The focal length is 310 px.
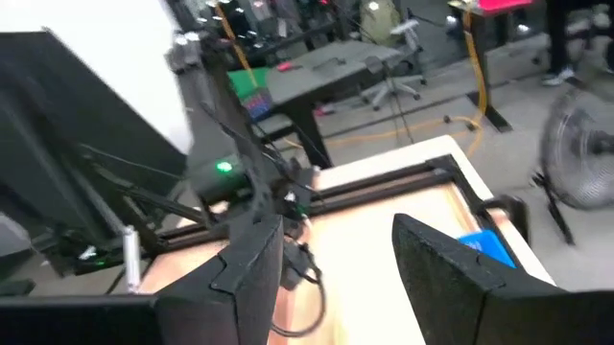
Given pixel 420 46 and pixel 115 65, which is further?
pixel 420 46

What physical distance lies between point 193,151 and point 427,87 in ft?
11.189

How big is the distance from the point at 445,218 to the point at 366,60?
2.420 ft

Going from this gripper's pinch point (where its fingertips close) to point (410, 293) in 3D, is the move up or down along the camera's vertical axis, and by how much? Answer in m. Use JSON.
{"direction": "down", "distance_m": 0.018}

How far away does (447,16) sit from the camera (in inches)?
128.49

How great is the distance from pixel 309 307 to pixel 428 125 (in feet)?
8.135

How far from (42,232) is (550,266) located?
5.779ft

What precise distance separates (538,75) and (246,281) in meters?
3.488

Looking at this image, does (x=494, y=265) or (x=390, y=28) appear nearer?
(x=494, y=265)

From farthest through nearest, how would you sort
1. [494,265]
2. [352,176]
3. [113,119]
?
[113,119]
[352,176]
[494,265]

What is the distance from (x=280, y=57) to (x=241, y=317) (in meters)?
3.721

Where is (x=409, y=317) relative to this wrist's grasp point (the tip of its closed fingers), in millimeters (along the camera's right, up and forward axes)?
(121, -181, 313)

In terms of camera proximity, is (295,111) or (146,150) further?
(146,150)

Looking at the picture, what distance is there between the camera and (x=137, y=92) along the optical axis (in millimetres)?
3284

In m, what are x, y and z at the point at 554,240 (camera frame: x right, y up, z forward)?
(1.075, -0.302, 1.363)

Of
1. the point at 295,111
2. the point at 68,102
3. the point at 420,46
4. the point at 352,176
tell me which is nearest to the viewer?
the point at 352,176

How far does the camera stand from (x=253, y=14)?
10.716 feet

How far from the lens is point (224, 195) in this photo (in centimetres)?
36.4

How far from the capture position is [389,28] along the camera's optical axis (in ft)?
9.833

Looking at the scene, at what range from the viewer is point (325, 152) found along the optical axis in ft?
3.875

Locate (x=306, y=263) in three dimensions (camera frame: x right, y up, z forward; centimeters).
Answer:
(-0.9, -12.8, 43.8)

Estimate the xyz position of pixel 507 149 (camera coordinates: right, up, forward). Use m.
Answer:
(1.301, 0.157, 2.057)

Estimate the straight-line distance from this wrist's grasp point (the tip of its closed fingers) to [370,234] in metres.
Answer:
0.493

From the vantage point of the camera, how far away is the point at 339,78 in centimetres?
106.3

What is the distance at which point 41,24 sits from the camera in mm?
2750

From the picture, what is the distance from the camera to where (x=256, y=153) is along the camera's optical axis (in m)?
0.565

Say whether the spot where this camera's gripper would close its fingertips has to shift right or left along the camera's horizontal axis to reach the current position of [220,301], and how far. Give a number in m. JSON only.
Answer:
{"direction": "left", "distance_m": 0.026}
